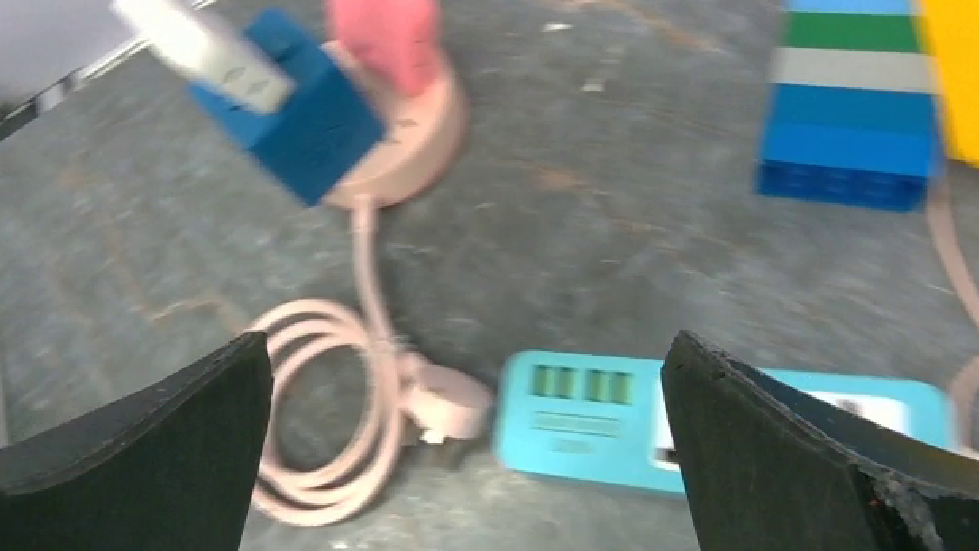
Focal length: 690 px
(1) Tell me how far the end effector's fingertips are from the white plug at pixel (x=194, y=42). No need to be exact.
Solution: 17cm
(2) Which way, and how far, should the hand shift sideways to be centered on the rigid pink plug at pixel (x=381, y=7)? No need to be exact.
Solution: left by 4cm
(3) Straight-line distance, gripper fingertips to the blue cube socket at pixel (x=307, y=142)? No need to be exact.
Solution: 20cm
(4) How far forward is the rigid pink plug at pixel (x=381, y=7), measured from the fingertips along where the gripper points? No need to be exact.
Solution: 22cm
